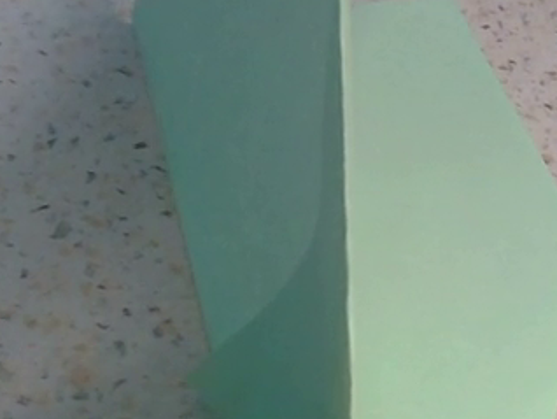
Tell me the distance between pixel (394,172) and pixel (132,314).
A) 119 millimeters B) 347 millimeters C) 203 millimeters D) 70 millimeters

D) 70 millimeters

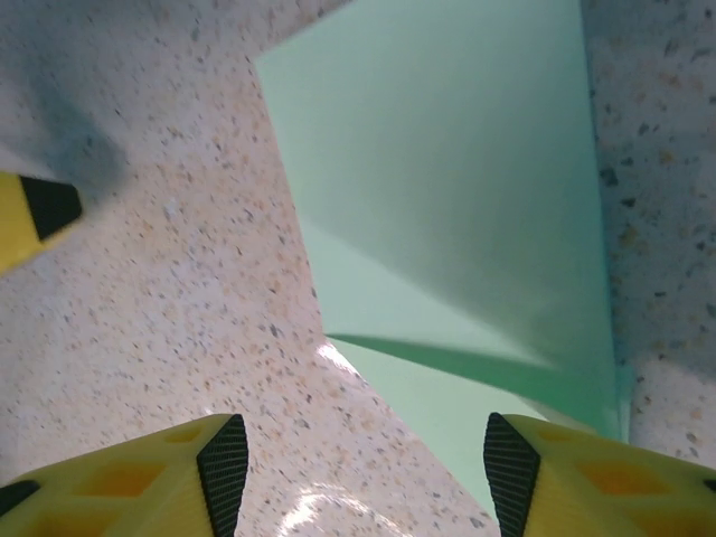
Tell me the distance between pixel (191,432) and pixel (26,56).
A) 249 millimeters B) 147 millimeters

A) 249 millimeters

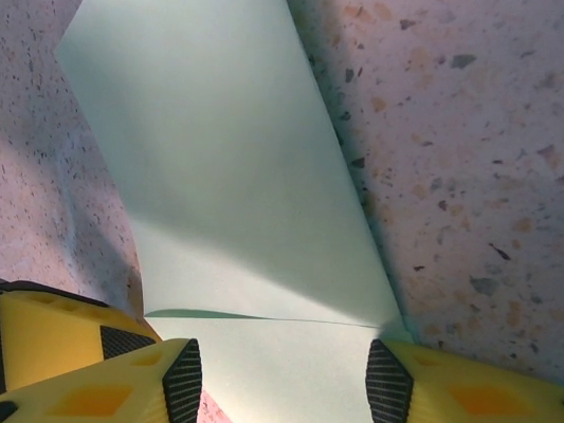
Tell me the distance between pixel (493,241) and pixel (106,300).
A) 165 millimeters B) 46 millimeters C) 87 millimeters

A) 165 millimeters

